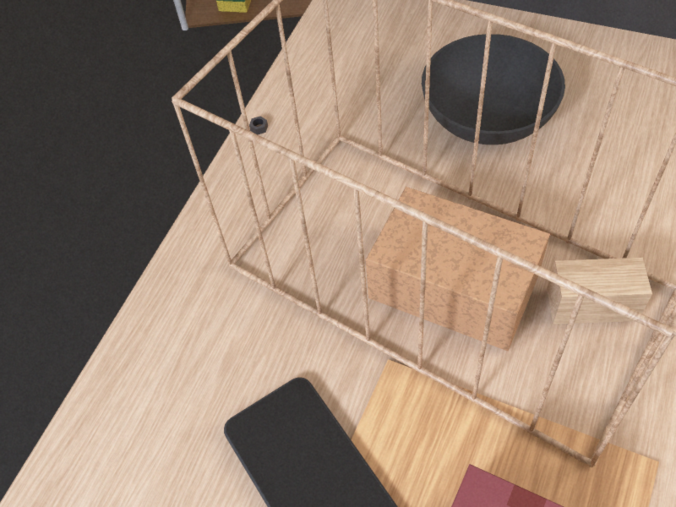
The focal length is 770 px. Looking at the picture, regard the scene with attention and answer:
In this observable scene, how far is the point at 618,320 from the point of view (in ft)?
2.020

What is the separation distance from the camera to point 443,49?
74.7cm

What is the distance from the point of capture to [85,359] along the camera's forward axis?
136.2cm

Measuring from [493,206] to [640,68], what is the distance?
216 mm

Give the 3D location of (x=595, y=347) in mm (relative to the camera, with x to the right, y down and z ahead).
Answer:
(205, 75, 609)

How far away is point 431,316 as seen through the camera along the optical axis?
0.621 metres

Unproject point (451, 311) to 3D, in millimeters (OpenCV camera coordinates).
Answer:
(89, 45, 600)

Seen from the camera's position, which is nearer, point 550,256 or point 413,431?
point 413,431

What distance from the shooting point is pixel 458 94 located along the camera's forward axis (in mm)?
767

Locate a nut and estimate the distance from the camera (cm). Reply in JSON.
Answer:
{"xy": [256, 122], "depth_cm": 76.9}

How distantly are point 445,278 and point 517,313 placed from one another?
5.9 centimetres

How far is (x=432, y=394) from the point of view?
59.4cm

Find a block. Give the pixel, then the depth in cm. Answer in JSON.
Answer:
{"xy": [603, 280], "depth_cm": 59.1}

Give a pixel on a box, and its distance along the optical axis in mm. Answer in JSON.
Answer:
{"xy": [455, 268], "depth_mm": 586}

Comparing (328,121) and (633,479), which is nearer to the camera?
(633,479)

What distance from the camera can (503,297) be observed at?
22.39 inches

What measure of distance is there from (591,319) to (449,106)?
0.262 metres

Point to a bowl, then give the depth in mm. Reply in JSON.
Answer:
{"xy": [502, 90], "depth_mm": 767}

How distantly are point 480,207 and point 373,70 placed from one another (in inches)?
8.19

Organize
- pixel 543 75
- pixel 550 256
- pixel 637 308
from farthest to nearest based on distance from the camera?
pixel 543 75 > pixel 550 256 > pixel 637 308

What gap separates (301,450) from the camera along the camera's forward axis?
568mm
